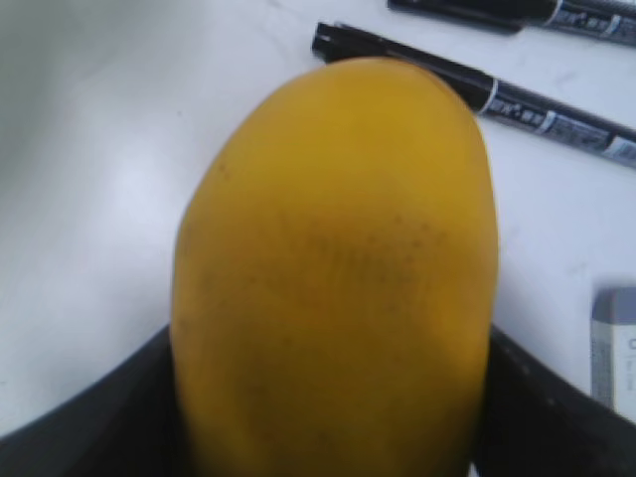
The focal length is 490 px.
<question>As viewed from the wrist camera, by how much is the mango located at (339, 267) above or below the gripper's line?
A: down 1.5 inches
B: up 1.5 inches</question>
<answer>B: up 1.5 inches</answer>
